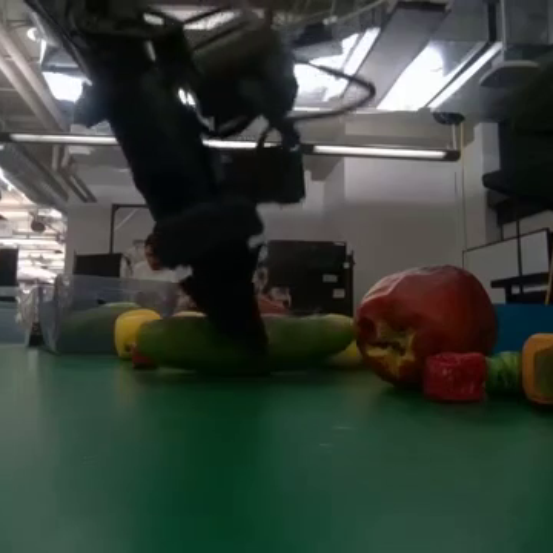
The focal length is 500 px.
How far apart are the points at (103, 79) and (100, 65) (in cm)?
2.0
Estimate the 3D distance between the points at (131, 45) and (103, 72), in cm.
2.8
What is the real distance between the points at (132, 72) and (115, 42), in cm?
2.8
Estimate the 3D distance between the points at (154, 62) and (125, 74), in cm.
3.5
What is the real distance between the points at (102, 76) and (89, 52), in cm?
2.3
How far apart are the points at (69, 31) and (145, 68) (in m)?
0.058
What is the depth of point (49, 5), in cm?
35.1
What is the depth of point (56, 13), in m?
0.346
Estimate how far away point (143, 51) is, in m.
0.356
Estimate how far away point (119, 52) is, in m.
0.347
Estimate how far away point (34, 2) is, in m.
0.366
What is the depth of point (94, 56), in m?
0.342
